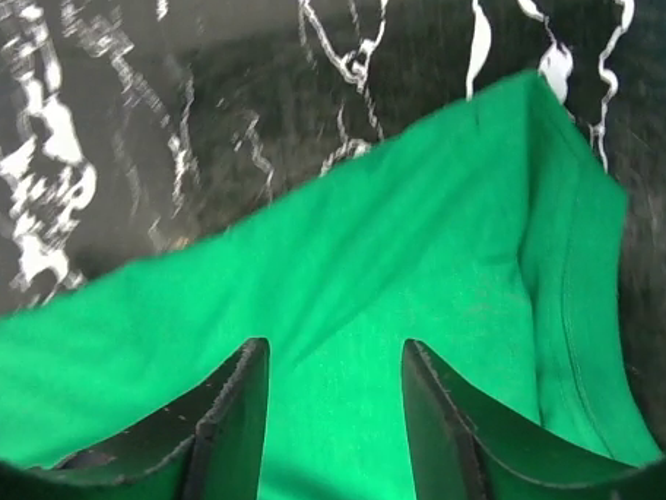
Query: What's the spacing between the jaw tips and the green cloth near 466,240 (m)?
Result: Around 0.094 metres
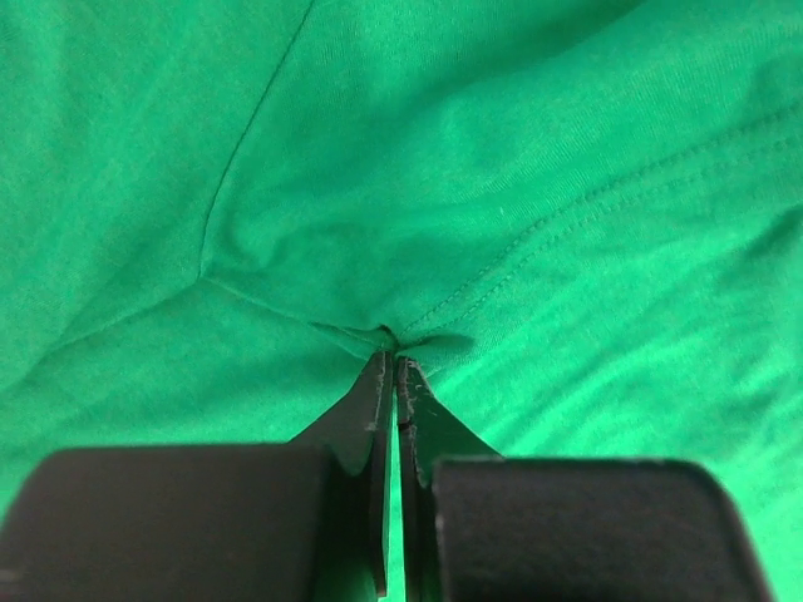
Query: What's the spacing between the jaw tips and the green cloth near 547,188 (m)?
Result: Around 0.069 metres
